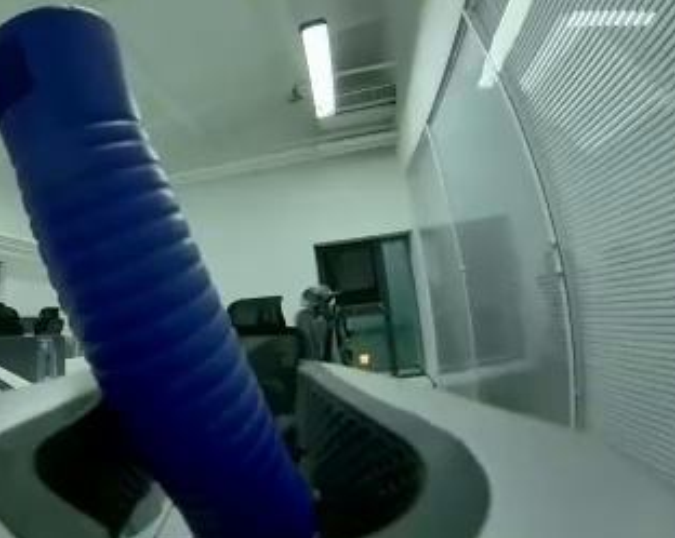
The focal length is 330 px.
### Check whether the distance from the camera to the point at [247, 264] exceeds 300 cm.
Yes

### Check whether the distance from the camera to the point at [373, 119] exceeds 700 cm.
No

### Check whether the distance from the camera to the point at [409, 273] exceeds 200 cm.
Yes

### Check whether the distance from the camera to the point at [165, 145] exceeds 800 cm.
No

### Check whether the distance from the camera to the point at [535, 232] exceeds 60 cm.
Yes

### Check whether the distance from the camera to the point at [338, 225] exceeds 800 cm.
No

